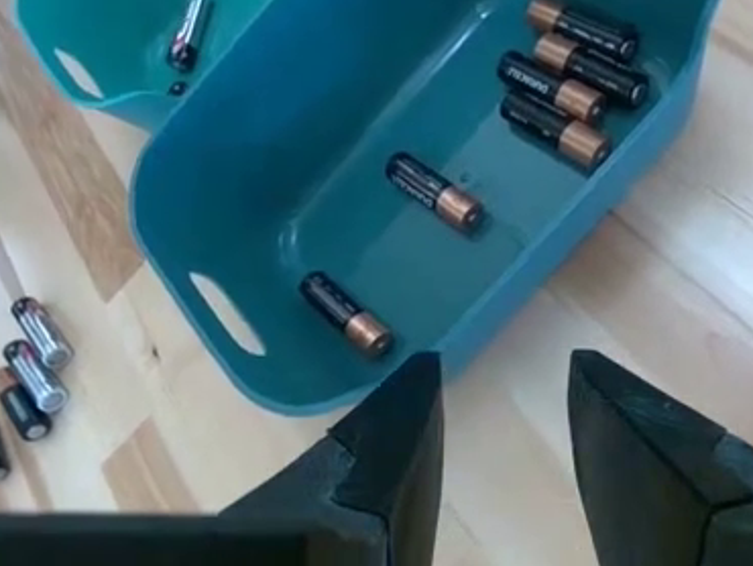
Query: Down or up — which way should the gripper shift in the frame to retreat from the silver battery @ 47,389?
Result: up
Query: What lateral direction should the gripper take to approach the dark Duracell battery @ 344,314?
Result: left
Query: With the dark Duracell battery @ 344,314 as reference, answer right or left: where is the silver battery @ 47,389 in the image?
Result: left
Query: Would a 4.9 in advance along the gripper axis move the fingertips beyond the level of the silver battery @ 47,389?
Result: No.
